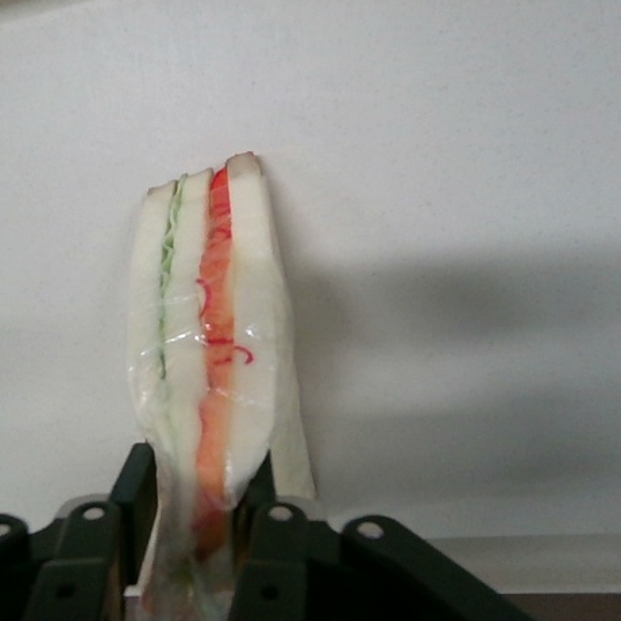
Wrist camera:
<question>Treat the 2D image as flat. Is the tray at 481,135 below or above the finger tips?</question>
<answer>Above</answer>
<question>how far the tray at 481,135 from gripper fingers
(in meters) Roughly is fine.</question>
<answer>0.15 meters</answer>
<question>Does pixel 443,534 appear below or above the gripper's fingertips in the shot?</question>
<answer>Below</answer>
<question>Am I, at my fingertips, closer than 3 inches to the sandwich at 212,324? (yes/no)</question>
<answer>Yes</answer>
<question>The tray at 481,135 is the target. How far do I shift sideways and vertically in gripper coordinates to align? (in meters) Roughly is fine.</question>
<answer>Right 0.10 meters, then up 0.11 meters</answer>
